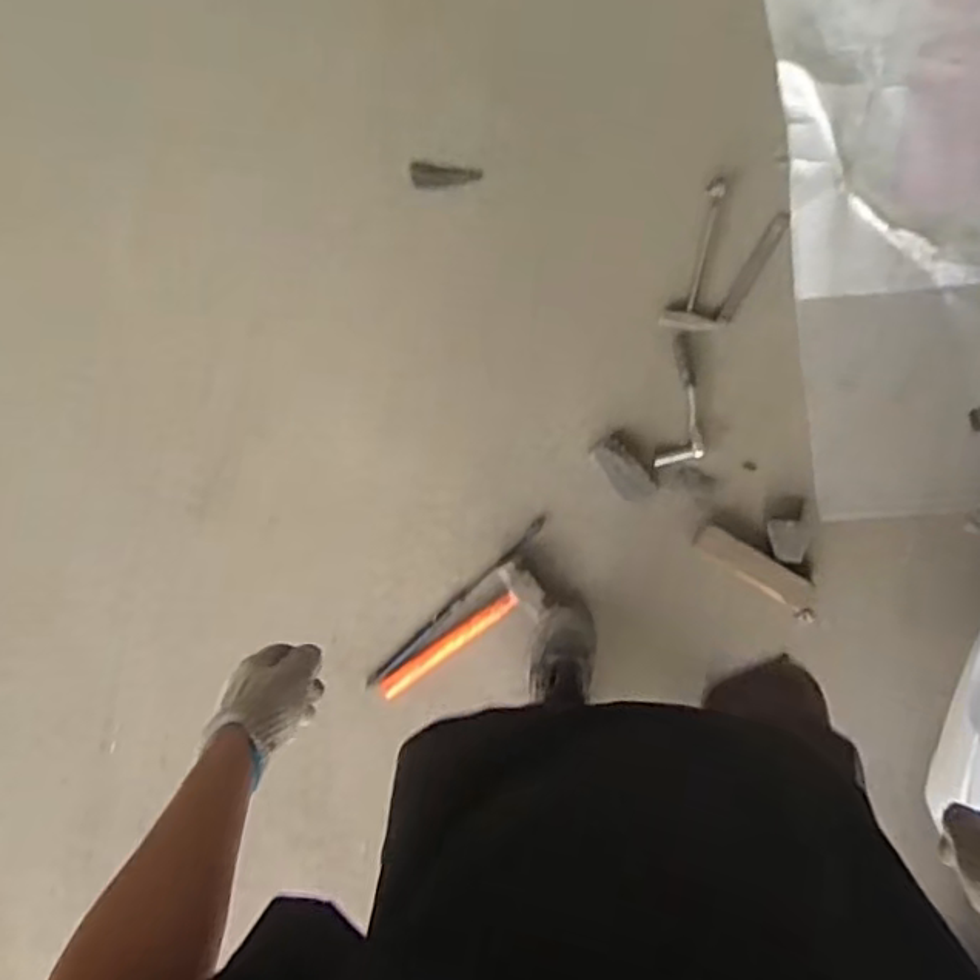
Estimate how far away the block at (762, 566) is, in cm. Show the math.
Opposite edges: (698, 530), (814, 607)
True size across the line of sight ≈ 22.4 cm
Size in the image = √((814 - 698)² + (607 - 530)²) = 139 px
Focal length ≈ 860 px
Depth = focal length × true size / size in the image = 860 × 22.4 / 139 = 138.6 cm
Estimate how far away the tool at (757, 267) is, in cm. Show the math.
Opposite edges: (786, 212), (719, 323)
True size across the line of sight ≈ 21.0 cm
Size in the image = √((786 - 719)² + (323 - 212)²) = 130 px
Depth = focal length × true size / size in the image = 860 × 21.0 / 130 = 138.9 cm
